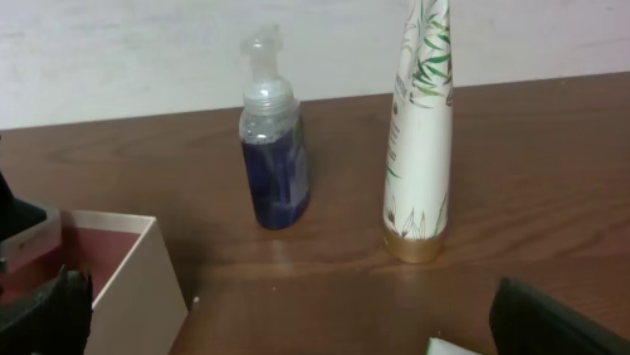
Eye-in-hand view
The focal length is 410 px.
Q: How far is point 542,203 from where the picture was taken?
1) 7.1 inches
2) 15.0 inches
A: 2)
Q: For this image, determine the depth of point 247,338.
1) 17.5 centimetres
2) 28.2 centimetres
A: 2)
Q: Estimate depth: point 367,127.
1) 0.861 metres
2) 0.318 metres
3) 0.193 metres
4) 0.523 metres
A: 4)
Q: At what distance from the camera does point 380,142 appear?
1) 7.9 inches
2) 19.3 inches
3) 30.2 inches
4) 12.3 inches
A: 2)
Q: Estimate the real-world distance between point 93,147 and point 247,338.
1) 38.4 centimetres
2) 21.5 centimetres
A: 1)
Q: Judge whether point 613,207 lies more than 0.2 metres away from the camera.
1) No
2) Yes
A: 2)
